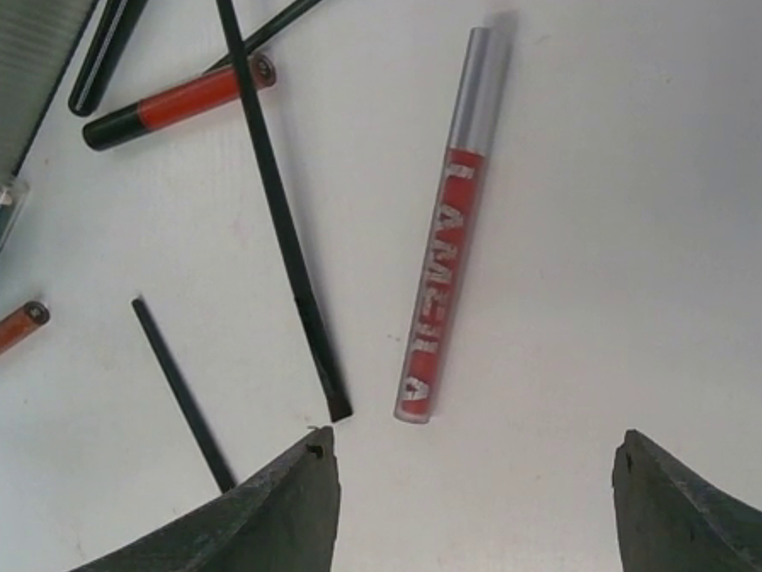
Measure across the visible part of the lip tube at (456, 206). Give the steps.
Real size ≈ 13.3 cm
Opposite edges: (411, 423), (493, 31)
Size in the image = √((493 - 411)² + (423 - 31)²) = 400 px
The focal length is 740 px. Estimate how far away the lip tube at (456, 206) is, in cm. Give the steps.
Distance = focal length · real size / size in the image = 740 · 13.3 / 400 = 24.6 cm
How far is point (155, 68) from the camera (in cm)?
32.1
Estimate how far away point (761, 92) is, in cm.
20.8
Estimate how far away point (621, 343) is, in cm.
22.9
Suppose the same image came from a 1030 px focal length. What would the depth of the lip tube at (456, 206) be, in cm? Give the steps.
Distance = focal length · real size / size in the image = 1030 · 13.3 / 400 = 34.2 cm
